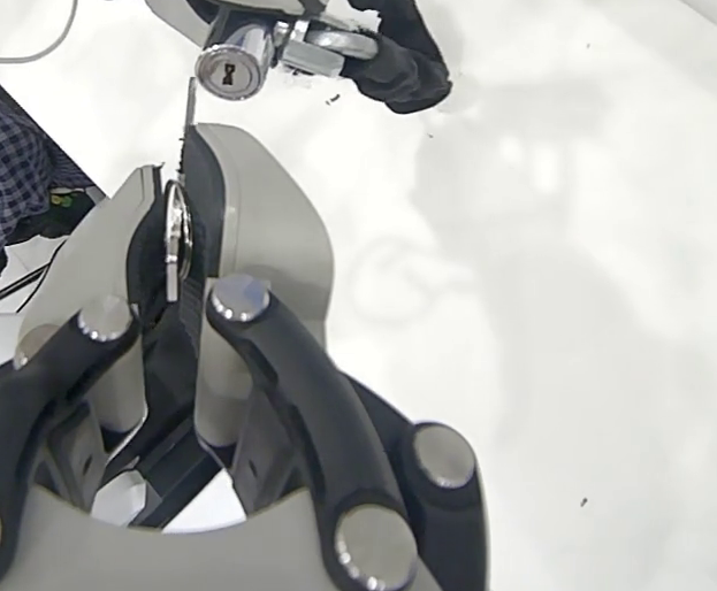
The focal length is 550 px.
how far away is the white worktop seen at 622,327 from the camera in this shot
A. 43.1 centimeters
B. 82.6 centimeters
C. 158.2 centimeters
A
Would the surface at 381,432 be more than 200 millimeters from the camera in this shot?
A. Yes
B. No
B
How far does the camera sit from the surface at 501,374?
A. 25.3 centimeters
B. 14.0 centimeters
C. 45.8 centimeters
C
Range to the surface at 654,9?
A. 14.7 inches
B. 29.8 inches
A
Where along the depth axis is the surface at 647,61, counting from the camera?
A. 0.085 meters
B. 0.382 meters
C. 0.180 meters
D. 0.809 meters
B
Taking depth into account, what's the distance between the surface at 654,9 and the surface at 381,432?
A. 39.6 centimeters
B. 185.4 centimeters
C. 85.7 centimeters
A
